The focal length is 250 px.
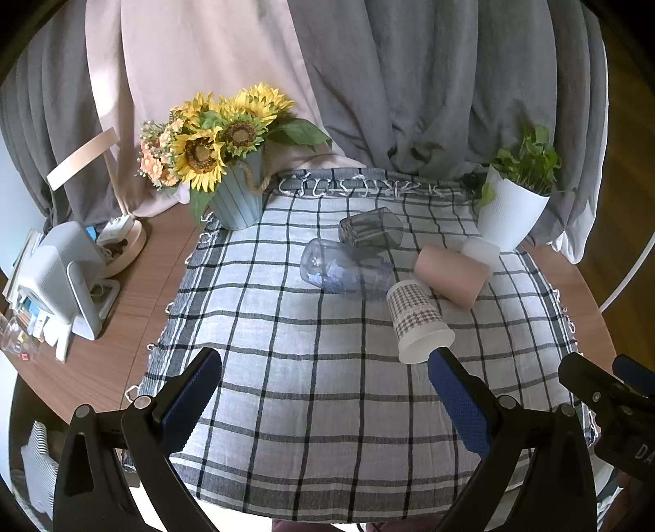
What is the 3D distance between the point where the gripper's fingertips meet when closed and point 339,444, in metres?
0.188

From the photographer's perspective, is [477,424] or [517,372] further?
[517,372]

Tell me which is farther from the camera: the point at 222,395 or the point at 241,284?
the point at 241,284

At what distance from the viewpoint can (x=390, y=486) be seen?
199 mm

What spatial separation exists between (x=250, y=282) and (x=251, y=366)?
0.466ft

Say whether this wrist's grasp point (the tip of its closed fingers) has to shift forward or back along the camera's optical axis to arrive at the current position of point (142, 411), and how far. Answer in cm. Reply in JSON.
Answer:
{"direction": "back", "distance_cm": 7.3}

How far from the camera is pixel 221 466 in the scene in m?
0.215

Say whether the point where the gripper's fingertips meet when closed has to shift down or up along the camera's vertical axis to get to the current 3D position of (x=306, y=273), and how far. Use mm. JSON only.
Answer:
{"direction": "up", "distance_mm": 41}

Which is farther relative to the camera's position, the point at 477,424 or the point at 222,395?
the point at 222,395

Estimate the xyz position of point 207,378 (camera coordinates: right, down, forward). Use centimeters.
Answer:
(-4.9, 4.2, 9.1)

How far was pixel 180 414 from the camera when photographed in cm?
6.7

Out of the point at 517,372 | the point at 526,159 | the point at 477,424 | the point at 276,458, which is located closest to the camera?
the point at 477,424

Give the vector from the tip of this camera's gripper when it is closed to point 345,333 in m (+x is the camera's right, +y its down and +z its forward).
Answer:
(0.028, 0.040, 0.204)

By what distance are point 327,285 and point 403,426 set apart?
210mm

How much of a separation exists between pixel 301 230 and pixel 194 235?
0.242m

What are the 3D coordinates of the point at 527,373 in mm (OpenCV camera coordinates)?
(302, 143, 264)

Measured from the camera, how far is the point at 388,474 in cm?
21.0

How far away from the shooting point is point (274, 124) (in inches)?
15.90

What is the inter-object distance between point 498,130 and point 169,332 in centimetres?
76.5

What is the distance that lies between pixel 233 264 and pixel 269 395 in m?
0.238

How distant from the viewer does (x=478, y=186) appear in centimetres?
49.5

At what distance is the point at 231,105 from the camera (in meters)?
0.302

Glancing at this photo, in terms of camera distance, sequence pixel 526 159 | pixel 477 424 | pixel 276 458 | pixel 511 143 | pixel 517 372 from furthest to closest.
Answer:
pixel 511 143 > pixel 526 159 > pixel 517 372 > pixel 276 458 > pixel 477 424

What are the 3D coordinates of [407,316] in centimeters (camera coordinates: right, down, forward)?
(9.7, 4.5, 28.2)

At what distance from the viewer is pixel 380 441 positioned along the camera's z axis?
23.8cm

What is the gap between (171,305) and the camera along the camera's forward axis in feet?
1.219

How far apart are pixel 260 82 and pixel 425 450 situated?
0.645 m
